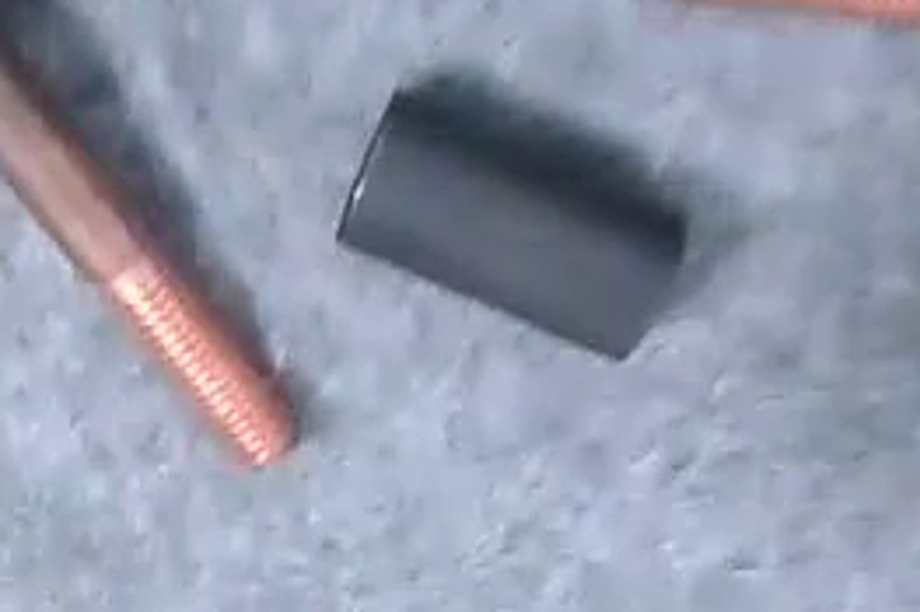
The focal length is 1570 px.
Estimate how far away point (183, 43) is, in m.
0.170
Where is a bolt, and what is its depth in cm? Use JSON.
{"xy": [47, 155], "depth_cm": 16.6}
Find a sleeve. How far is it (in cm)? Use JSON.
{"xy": [512, 218], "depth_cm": 16.4}
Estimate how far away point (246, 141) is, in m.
0.175
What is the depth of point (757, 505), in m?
0.195
